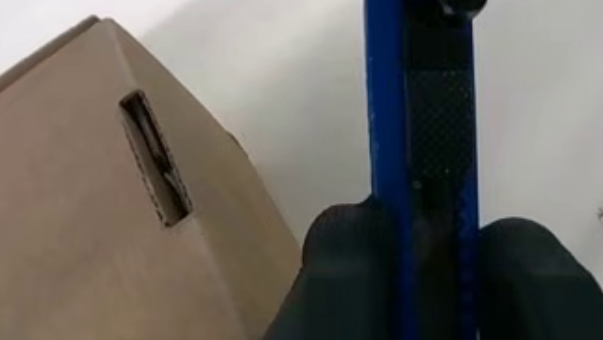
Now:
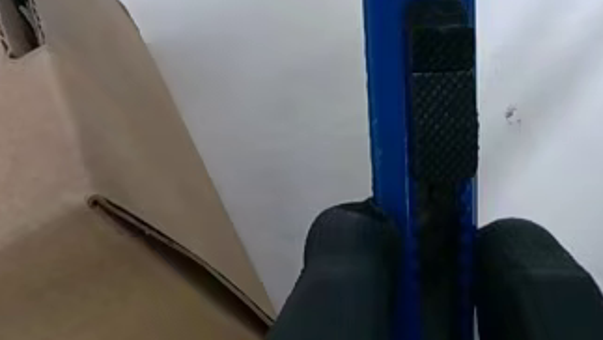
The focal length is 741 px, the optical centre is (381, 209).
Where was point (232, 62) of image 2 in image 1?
[332, 177]
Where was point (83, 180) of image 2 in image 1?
[241, 338]
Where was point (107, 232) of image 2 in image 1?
out of view
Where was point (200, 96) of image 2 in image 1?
[307, 211]
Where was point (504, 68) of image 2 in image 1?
[589, 163]
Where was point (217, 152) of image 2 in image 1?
hidden
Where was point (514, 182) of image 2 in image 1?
out of view
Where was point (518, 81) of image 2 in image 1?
out of view
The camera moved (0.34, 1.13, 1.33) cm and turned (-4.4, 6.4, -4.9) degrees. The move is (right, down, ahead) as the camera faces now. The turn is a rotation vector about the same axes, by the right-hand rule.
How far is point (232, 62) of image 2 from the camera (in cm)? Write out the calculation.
In image 1: (332, 177)
Lens distortion: small
Corrected for the turn = (332, 177) rotated by (4.4, -6.4, 4.9) degrees = (253, 111)
Shift in y = 111 - 62 = 49 px
Pixels from centre = 111 - 209 = -98 px
Depth = (focal length * move down - pixels from centre * move ahead) / shift = (741 * 1.13 - (-98) * 1.33) / 49 = (837.33 - (-130.34)) / 49 = 967.67 / 49 = 19.7 cm
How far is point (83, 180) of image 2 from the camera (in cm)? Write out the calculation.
In image 1: (241, 338)
Lens distortion: small
Corrected for the turn = (241, 338) rotated by (4.4, -6.4, 4.9) degrees = (147, 267)
Shift in y = 267 - 180 = 87 px
Pixels from centre = 267 - 209 = 58 px
Depth = (focal length * move down - pixels from centre * move ahead) / shift = (741 * 1.13 - 58 * 1.33) / 87 = (837.33 - 77.14) / 87 = 760.19 / 87 = 8.7 cm
